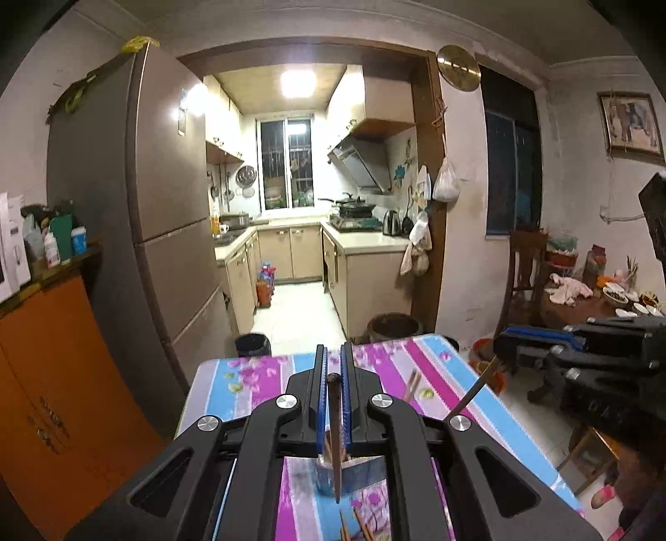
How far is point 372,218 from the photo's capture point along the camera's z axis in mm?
2250

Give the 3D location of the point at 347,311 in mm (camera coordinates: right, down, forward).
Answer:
(113, 211, 1893)

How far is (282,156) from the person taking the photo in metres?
3.244

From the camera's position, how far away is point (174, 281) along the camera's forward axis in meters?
0.795

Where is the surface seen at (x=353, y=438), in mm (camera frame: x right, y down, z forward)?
(6, 48, 69)

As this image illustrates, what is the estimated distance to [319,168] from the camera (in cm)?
332.7

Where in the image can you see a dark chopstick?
[335,436]

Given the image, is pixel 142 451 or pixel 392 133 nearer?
pixel 142 451

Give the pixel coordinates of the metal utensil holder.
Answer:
(328, 475)

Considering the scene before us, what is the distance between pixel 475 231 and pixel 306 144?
8.967 ft

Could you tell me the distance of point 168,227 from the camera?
75.0 cm

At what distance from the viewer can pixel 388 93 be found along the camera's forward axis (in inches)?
53.39

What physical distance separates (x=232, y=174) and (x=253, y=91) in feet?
4.115

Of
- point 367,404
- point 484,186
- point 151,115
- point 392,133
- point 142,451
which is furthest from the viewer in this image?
point 392,133

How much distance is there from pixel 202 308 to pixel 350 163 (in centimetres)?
213.5

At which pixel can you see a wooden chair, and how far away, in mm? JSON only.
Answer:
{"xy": [524, 266], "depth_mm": 1611}

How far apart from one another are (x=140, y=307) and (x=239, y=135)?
276.8 centimetres

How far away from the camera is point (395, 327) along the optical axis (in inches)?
72.18

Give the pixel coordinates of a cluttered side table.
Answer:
[582,303]

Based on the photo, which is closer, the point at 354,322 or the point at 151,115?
the point at 151,115

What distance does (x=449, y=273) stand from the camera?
1.550 meters
